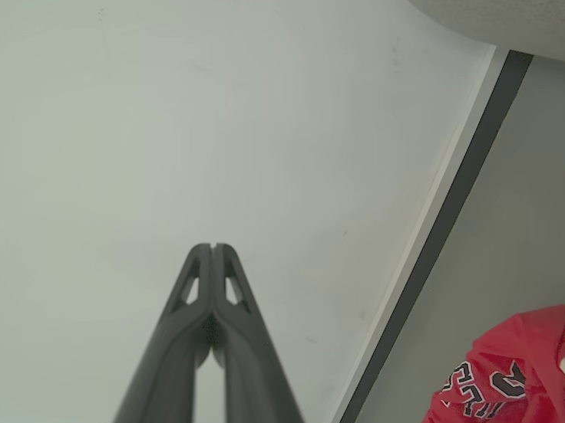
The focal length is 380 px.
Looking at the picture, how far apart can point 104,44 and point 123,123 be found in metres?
0.106

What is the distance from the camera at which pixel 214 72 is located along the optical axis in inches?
20.54

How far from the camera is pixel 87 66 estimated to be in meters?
0.480

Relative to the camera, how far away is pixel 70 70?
0.477m

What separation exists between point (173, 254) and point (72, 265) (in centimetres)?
18.4

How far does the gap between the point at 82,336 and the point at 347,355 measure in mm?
582

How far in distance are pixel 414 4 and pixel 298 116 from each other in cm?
21.8

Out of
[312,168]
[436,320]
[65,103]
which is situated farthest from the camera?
[436,320]

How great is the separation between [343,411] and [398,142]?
2.279 ft

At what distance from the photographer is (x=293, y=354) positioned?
2.747ft

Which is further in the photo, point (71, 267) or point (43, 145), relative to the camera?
point (71, 267)

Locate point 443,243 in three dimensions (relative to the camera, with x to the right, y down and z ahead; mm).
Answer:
(292, 59, 751)

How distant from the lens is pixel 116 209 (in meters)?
0.588

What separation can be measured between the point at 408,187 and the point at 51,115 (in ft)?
1.893

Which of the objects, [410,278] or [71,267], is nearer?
[71,267]

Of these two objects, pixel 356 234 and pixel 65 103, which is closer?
pixel 65 103

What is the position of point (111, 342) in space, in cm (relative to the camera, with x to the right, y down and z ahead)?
(-35.6, 27.4, 72.9)

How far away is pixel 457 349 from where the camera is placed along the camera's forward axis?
70.6cm

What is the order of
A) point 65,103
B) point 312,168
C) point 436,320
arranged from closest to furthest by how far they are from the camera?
point 65,103 → point 312,168 → point 436,320

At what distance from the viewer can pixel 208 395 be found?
79.0 cm

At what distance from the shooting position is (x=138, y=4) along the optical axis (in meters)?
0.461

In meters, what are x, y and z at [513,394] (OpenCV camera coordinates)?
(0.268, 0.215, 0.470)

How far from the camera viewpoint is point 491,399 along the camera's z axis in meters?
0.480
